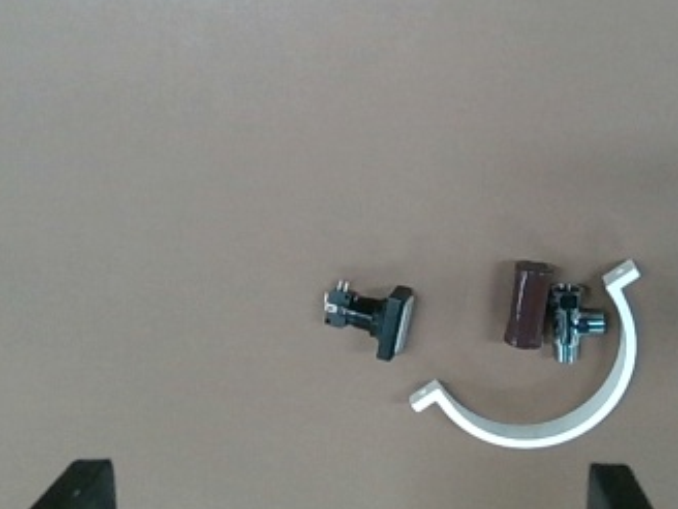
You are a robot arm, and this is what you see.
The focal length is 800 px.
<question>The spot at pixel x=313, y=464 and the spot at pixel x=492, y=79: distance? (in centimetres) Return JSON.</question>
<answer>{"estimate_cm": 34.0}</answer>
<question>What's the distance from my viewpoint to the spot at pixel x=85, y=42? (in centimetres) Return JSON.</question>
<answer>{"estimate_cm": 60.3}</answer>
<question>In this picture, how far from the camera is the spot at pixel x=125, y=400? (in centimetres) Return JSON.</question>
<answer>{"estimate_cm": 67.6}</answer>
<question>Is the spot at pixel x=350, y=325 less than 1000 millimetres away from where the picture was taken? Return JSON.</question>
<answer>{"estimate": true}</answer>
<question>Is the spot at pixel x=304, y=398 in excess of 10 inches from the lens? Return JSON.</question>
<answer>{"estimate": true}</answer>
